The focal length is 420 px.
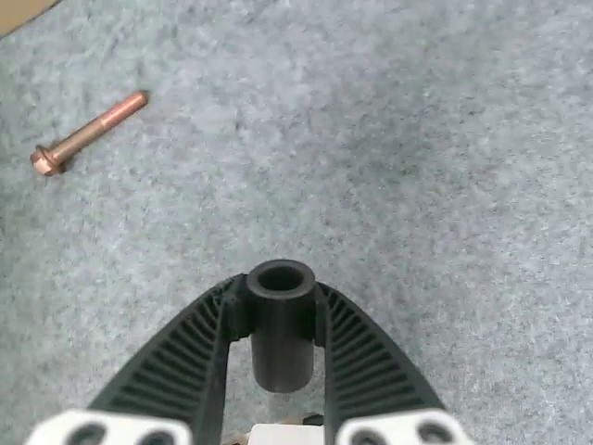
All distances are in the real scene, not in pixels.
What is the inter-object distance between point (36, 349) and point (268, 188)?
17.1 cm

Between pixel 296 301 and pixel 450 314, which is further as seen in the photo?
pixel 450 314

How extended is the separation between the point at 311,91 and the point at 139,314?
17.4 cm

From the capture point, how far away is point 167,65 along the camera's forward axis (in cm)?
26.4

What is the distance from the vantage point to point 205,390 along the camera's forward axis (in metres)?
0.088

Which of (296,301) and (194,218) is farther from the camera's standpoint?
(194,218)

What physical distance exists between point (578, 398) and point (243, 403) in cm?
20.4

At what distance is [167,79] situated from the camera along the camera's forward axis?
0.263 m

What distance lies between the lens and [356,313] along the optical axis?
0.113m

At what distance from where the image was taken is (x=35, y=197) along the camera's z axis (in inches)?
10.18

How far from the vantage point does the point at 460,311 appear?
25.6cm

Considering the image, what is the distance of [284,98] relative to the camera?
263mm

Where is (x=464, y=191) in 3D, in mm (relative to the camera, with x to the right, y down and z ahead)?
(99, -20, 261)

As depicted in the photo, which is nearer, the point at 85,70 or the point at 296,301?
the point at 296,301

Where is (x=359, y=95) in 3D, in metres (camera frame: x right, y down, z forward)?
(0.034, -0.081, 0.263)

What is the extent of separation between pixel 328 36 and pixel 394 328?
18.7cm

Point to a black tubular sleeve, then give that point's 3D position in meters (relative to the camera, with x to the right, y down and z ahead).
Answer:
[280,338], at (-0.007, 0.034, 0.124)

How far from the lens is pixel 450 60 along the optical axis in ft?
0.868
